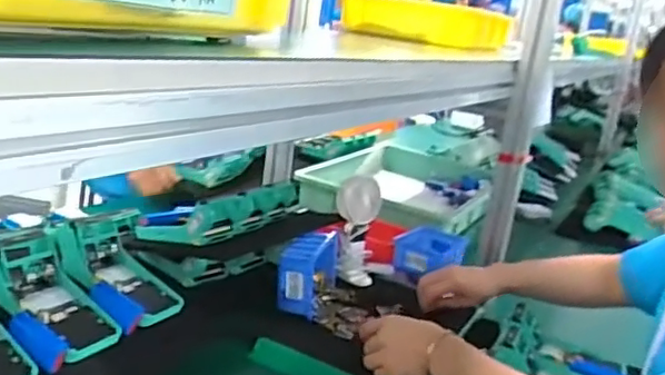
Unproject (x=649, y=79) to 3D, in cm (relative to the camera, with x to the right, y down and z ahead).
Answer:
(33.5, -11.4, 72.4)

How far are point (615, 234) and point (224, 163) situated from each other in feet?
3.331

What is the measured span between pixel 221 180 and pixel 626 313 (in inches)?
32.33

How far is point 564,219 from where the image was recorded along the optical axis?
1.802 m

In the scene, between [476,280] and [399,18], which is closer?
[476,280]

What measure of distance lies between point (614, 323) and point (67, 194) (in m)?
1.603

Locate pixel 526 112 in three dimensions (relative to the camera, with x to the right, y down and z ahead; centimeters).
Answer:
(30.1, -11.6, 105.1)

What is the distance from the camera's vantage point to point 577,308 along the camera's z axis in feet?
3.702

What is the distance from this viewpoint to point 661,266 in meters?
0.914

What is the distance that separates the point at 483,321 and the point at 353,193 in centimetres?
31.7

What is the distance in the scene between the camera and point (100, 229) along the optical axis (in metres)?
0.878

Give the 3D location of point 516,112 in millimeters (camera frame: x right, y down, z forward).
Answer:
(290, -118, 1068)

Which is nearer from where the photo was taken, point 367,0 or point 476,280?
point 476,280

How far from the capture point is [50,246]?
2.552ft

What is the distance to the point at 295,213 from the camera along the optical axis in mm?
1471

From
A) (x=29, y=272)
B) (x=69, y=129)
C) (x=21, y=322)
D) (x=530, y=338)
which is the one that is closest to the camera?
(x=69, y=129)

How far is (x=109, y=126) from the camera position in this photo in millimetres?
313

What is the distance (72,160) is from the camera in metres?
0.296

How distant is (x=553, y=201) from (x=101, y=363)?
1.457 metres

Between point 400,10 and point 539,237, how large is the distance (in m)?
0.766

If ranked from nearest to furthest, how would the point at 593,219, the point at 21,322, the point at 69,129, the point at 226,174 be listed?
the point at 69,129, the point at 21,322, the point at 226,174, the point at 593,219

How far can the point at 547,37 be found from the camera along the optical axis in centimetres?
99.9

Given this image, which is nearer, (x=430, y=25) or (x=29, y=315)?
(x=29, y=315)
